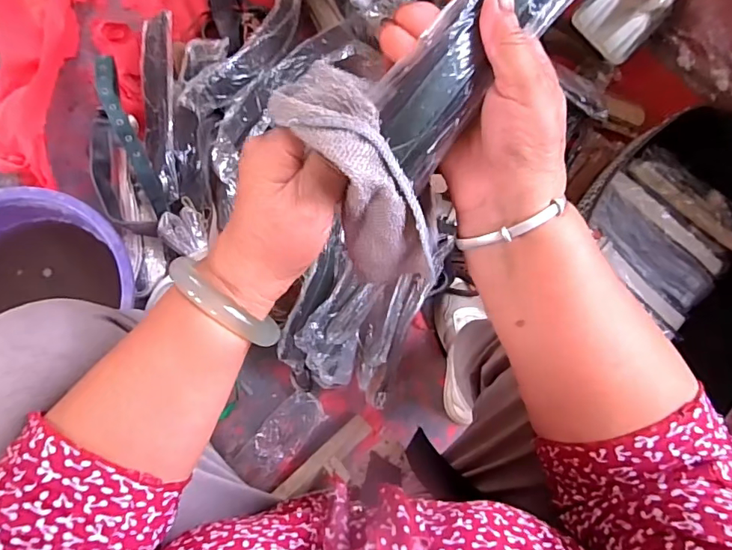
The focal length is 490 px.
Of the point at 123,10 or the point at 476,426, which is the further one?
the point at 123,10

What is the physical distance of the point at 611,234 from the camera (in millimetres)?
863

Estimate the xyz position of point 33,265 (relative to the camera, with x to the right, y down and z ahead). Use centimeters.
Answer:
(-49.4, -1.4, 72.2)

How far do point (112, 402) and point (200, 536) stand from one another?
9.6cm

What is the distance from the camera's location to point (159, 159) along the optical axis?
74.9cm

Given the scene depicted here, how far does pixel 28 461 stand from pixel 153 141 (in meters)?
0.598

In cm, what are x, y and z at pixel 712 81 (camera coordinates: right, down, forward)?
(64.4, -35.9, 90.3)

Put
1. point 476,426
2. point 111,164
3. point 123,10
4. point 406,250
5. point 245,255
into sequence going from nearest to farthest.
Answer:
1. point 245,255
2. point 406,250
3. point 476,426
4. point 111,164
5. point 123,10

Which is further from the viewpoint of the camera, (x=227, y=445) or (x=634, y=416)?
(x=227, y=445)

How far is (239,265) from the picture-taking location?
262 mm

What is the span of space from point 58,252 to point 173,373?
606 mm

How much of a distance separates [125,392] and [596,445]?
0.269 m

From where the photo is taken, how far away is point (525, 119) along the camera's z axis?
9.43 inches

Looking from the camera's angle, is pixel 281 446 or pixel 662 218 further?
pixel 662 218

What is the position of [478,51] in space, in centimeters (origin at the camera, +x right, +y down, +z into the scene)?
(5.9, -11.7, 25.4)

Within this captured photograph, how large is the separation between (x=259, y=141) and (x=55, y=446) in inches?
7.64

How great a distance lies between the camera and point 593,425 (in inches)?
11.34

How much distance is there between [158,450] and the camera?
0.268m

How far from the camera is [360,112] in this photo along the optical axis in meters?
0.237

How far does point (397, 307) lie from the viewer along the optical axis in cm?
72.4

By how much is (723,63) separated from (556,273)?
893 millimetres

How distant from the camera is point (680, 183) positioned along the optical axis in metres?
0.858

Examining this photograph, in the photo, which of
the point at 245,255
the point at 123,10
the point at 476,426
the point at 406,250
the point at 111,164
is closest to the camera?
the point at 245,255
